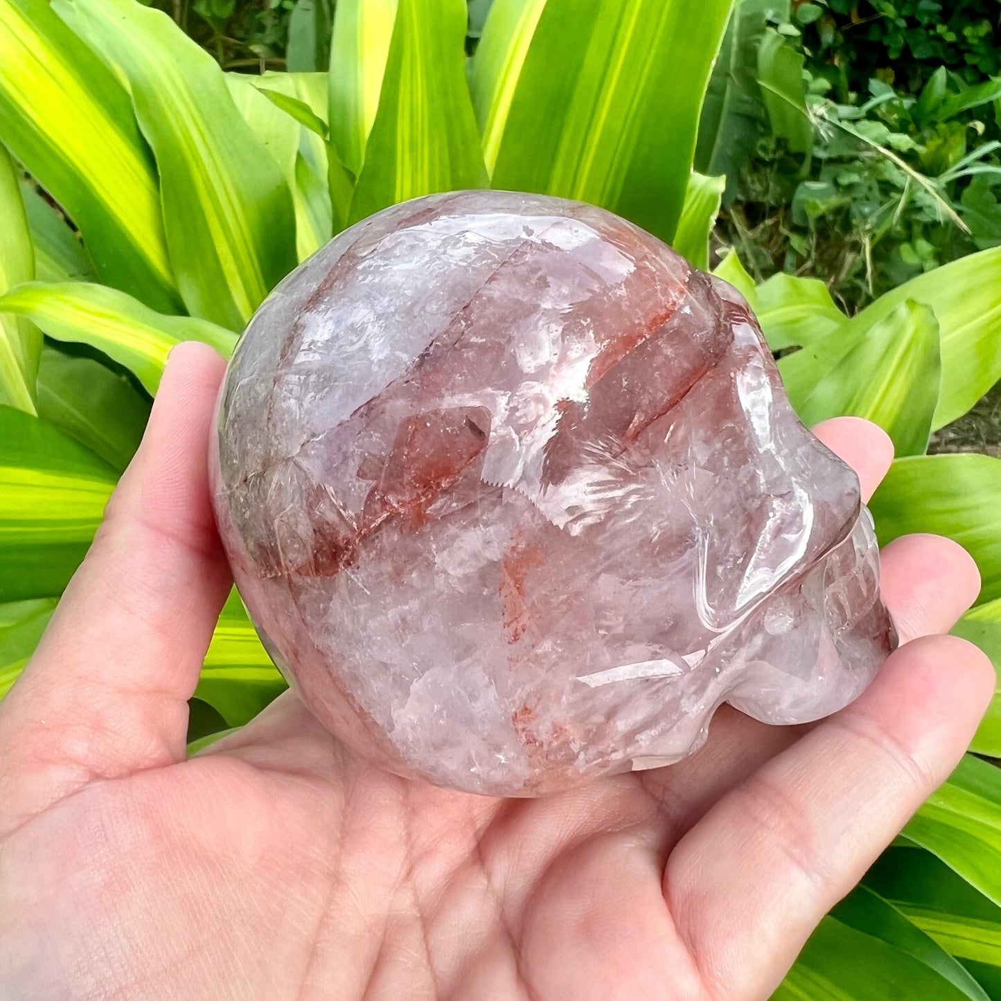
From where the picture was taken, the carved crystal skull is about 7.5 inches away.
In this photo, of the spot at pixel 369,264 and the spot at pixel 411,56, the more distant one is the spot at pixel 411,56.
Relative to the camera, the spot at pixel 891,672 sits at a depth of 8.5 inches.
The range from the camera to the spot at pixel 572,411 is 7.5 inches.
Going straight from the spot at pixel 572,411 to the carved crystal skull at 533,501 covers 0.5 inches.
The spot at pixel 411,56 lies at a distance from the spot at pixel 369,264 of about 3.2 inches.
